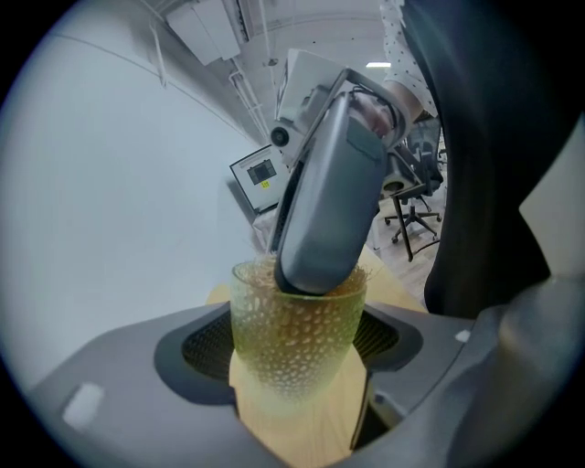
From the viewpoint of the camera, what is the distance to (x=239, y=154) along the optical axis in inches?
68.92

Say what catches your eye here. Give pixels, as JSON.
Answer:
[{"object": "office chair", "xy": [416, 209]}, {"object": "clear dimpled glass cup", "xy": [293, 344]}]

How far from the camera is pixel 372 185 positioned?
0.067 metres

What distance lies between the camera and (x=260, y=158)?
97.1cm

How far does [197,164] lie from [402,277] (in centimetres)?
170.1

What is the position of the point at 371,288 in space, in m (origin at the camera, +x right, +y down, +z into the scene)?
(0.170, 0.120, 0.258)

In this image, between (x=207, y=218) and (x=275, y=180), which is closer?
(x=207, y=218)

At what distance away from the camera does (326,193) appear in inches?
2.43

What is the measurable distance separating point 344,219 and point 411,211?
1687mm

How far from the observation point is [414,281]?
0.807m

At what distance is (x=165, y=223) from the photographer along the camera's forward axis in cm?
42.5

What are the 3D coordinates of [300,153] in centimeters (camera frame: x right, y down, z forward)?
(0.8, -7.7, 12.3)

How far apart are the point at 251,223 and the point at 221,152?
2.607 feet

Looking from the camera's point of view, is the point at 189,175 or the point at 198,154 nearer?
the point at 189,175

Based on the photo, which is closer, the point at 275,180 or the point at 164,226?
the point at 164,226

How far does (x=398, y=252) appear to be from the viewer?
1.085 metres

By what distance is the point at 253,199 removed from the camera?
1.100 meters

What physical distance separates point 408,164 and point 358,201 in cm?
10.5
